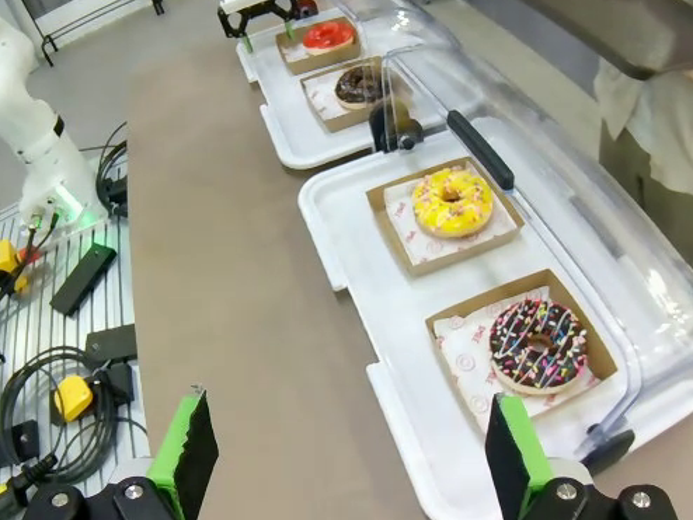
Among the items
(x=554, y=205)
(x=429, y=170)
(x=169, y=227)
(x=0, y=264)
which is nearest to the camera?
(x=554, y=205)

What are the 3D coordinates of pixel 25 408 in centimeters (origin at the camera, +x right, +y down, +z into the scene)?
(-52.5, 24.5, 69.6)

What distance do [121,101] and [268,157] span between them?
2640 millimetres

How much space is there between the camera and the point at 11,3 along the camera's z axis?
122.82 inches

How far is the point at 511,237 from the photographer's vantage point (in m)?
0.548

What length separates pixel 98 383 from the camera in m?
0.688

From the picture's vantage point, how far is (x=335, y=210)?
2.060ft

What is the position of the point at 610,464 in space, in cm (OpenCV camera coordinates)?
(22.8, 17.4, 37.2)

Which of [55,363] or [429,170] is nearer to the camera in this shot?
[429,170]

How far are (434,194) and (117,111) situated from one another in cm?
281.0

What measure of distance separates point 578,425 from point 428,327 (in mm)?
175

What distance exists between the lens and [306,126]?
29.46 inches

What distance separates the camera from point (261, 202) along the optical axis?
67.6 cm

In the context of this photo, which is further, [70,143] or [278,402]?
[70,143]

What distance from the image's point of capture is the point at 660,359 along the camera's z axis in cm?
28.0

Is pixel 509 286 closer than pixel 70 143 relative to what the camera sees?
Yes

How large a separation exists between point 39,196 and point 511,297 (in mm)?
888

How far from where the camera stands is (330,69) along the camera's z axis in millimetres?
828

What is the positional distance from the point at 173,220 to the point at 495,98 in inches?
18.18

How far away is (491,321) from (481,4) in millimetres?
2846

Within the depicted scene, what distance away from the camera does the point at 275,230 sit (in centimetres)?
64.0

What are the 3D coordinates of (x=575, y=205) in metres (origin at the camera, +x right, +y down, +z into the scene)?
(0.172, -0.041, 0.354)

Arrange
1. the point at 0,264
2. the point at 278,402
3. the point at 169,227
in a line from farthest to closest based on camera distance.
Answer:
the point at 0,264
the point at 169,227
the point at 278,402
